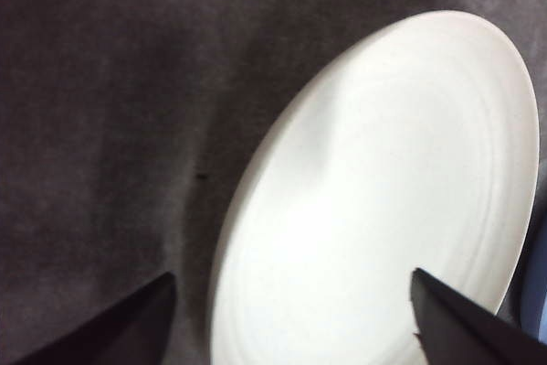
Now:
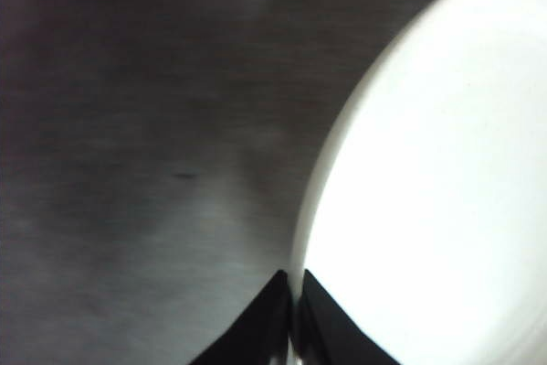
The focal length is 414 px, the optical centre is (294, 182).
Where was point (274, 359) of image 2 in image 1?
on the gripper
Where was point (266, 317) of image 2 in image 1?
on the gripper
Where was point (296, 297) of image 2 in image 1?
on the gripper
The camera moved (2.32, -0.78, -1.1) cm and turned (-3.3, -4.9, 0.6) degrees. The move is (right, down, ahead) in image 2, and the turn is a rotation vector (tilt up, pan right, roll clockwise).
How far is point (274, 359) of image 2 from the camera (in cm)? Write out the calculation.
Same point in image 1: it moves with the camera, so can't triangulate
Depth by eye ≈ 9.0 cm
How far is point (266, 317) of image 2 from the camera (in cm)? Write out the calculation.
Same point in image 1: it moves with the camera, so can't triangulate
Depth by eye ≈ 9.2 cm
